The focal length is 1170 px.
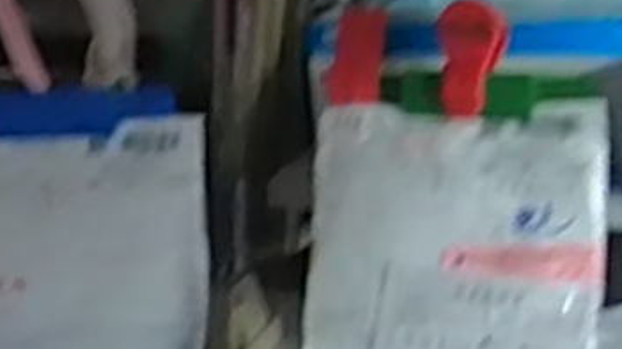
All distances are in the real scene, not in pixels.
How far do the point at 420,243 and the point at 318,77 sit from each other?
0.133m

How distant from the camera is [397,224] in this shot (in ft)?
1.926

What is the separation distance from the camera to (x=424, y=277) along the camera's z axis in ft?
1.893

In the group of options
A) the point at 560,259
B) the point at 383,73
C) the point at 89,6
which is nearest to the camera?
the point at 560,259

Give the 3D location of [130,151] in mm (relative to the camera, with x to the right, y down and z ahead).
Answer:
(-91, -12, 592)

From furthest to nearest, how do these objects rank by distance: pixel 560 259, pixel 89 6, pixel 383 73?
pixel 89 6 → pixel 383 73 → pixel 560 259

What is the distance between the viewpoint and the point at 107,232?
1.952ft

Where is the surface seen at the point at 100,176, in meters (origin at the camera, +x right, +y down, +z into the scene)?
(-0.106, 0.001, 0.594)

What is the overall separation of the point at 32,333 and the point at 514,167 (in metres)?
0.257

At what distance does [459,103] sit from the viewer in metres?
0.585

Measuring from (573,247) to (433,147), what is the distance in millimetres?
87

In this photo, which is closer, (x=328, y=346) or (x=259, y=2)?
(x=328, y=346)

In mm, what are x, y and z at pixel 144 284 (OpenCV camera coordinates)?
(-83, 55, 592)

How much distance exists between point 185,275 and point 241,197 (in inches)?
3.65

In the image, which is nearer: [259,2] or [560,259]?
[560,259]

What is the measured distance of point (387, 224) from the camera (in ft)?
1.932

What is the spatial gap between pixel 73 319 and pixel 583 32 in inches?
11.77

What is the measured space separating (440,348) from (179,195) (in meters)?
0.148

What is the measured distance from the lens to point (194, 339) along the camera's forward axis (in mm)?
588

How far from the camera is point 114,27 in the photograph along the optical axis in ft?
2.447

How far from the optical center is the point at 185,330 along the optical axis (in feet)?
1.930

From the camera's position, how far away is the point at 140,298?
593 mm

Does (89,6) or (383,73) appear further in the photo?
(89,6)
